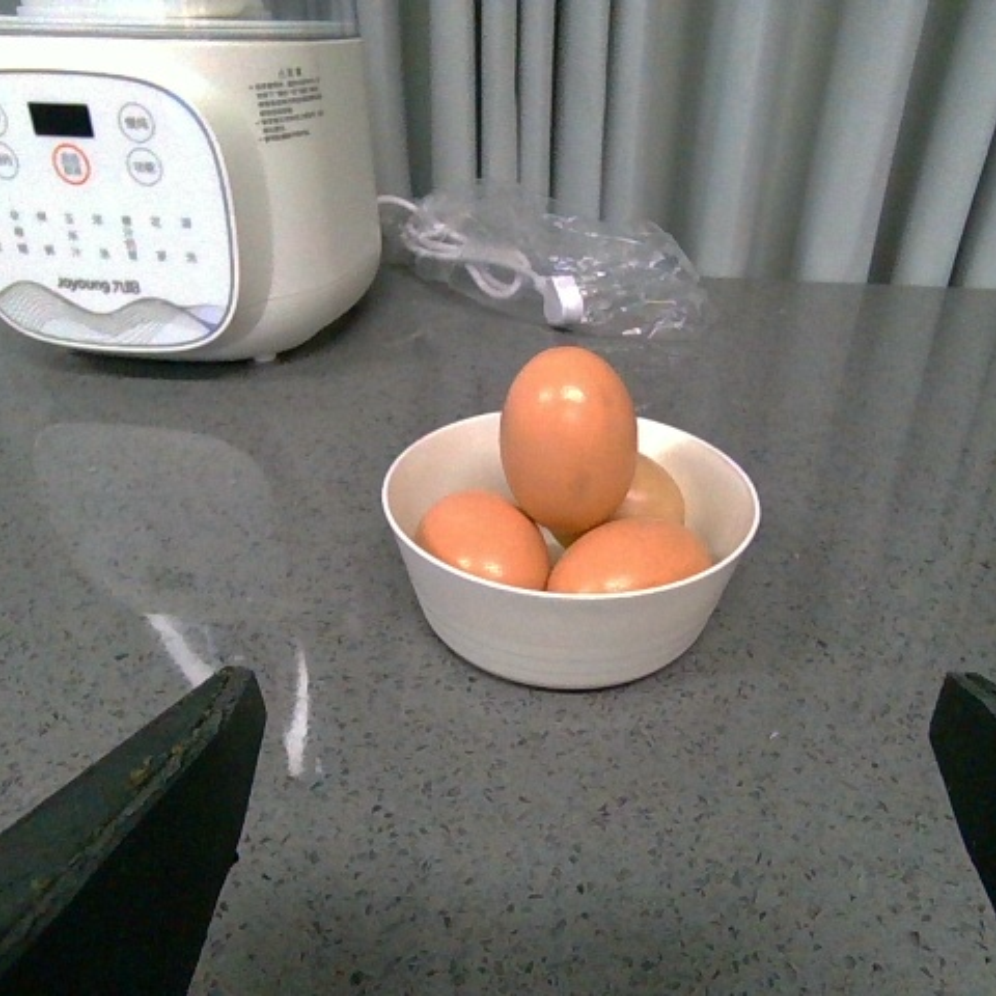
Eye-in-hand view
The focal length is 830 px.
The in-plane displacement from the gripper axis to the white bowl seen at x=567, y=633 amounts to 6 millimetres right and 74 millimetres down.
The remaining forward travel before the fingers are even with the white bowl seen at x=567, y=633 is 105 millimetres.
